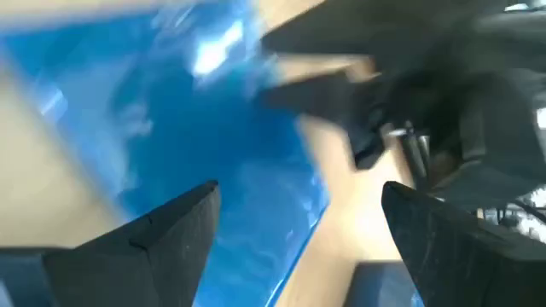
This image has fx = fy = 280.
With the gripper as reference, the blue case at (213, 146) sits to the left.
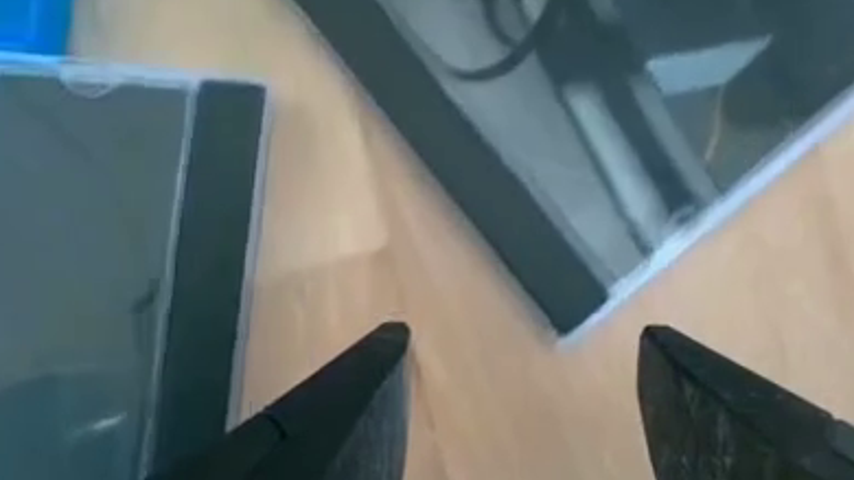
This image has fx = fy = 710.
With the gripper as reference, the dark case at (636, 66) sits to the right.
